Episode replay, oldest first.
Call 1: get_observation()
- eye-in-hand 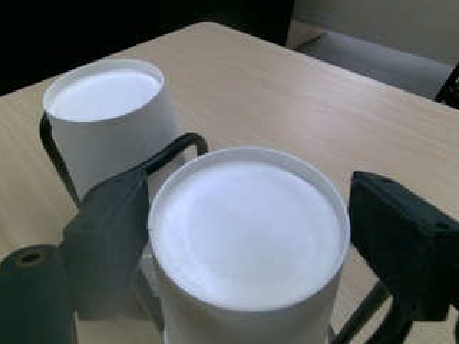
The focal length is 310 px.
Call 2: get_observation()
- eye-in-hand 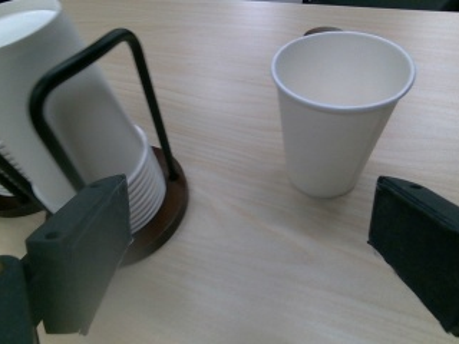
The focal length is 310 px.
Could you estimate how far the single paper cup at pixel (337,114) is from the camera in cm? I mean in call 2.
15.5
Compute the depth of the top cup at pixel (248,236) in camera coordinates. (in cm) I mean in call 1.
7.7
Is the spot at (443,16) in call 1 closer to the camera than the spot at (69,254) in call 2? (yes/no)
no
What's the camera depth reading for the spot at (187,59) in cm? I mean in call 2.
37.1
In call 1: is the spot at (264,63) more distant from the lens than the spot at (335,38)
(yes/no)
no
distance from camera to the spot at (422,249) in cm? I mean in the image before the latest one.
6.6
